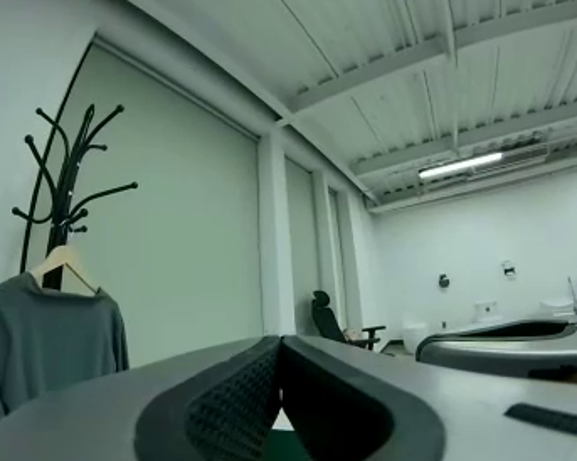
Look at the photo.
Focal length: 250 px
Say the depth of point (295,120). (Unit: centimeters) 226.9 centimeters
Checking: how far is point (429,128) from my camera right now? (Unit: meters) 2.823 meters
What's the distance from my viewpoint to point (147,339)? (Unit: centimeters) 115.6 centimeters
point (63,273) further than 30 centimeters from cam Yes
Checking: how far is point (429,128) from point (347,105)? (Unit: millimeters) 1246 millimeters
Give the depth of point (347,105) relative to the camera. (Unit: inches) 94.4 inches
